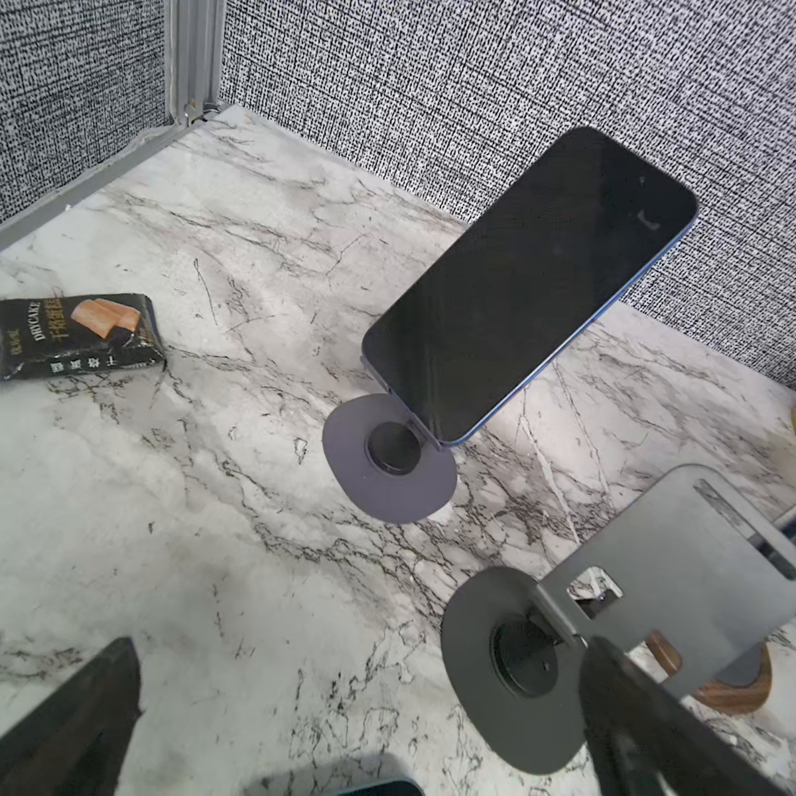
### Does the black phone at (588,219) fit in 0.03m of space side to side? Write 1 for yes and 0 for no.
0

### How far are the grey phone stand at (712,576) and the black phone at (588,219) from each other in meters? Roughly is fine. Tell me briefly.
Close to 0.14m.

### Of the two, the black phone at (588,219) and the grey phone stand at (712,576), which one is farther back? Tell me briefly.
It's the black phone.

